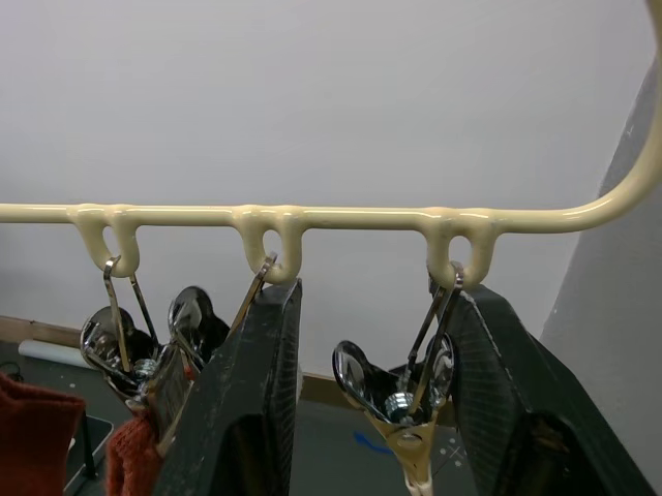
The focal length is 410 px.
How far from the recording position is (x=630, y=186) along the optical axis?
8.1 cm

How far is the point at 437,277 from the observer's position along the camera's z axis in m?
0.090

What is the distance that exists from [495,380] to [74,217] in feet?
0.353

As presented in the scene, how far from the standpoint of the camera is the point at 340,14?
2.200ft

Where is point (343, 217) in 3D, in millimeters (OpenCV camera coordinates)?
(3, -6, 93)

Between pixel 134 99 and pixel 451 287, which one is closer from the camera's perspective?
pixel 451 287

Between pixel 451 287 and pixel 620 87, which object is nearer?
pixel 451 287

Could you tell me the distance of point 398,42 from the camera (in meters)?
0.676

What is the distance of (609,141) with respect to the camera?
0.679 meters

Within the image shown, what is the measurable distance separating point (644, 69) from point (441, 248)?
76.2cm

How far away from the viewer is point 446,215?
0.089 meters

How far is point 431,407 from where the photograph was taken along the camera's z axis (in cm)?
9.9

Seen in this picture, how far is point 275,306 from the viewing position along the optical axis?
0.080 meters

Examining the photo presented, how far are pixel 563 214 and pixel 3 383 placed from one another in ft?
0.668

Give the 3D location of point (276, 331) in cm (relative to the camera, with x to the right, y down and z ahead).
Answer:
(-1.0, 1.6, 7.3)

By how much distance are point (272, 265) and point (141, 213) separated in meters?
0.035

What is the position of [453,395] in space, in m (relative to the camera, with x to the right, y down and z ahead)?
(0.026, 0.031, 0.083)

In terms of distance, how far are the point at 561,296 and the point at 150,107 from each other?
91.0 cm

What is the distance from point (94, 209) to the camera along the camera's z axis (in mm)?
102
